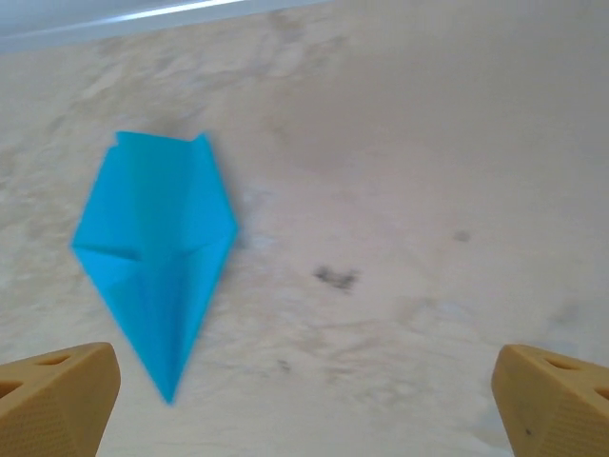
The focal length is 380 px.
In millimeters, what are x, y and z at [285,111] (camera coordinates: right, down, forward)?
(-14, -101, 331)

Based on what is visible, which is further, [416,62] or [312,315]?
[416,62]

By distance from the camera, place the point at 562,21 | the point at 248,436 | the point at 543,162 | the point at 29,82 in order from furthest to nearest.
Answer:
the point at 29,82 > the point at 562,21 > the point at 543,162 > the point at 248,436

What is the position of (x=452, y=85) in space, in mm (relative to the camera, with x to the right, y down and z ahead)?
(131, -123, 325)

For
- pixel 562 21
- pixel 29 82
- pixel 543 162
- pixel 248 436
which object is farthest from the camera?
pixel 29 82

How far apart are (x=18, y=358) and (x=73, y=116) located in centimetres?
21.4

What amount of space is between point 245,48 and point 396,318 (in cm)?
28.0

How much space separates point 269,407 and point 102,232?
17.9 cm

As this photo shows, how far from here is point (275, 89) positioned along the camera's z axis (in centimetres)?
33.9

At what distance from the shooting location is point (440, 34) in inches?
13.43

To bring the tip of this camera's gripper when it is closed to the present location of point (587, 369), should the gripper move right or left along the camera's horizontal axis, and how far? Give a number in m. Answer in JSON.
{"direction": "right", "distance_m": 0.058}

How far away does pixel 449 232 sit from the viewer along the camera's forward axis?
0.29 m

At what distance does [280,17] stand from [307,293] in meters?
0.27

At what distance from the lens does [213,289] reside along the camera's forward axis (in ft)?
0.90

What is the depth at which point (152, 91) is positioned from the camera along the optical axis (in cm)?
35.0

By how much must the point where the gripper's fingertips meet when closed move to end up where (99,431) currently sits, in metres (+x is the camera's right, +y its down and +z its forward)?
(-0.049, 0.015, -0.006)

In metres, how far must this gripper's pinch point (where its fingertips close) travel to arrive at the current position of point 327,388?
0.19

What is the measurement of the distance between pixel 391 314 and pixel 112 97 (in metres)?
0.32

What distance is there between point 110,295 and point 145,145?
114mm

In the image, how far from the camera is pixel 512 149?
0.30 m

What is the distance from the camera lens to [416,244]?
0.29m

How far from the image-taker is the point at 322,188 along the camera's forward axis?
30.7 cm

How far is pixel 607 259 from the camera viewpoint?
272 mm

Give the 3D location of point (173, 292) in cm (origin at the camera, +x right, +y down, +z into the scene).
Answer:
(-9.5, 4.9, 27.7)

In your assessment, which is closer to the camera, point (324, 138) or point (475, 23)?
point (324, 138)

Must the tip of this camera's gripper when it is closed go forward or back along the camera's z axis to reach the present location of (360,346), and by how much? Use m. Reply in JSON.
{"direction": "forward", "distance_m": 0.175}
